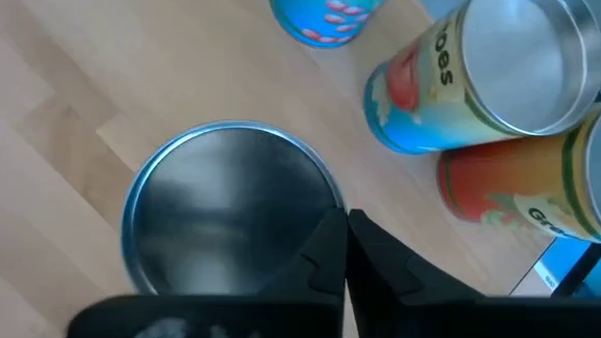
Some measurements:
What depth would a depth sensor at the camera report for the spot at column 431, row 267? I need it in m.
Around 0.068 metres

I want to know how far the spot at column 282, row 166 is from the camera. I need it in m.
Around 0.123 metres

Please report the distance between the lens and the spot at column 418, row 113. I need it in m.
Around 0.171 metres

Which is the far one, the spot at column 317, row 241 or the spot at column 38, row 66?
The spot at column 38, row 66

Looking at this photo, what's the depth of the spot at column 539, row 265? I need it in m.
Around 0.248 metres

The spot at column 572, row 117 — depth? I need it in m.
Around 0.139 metres

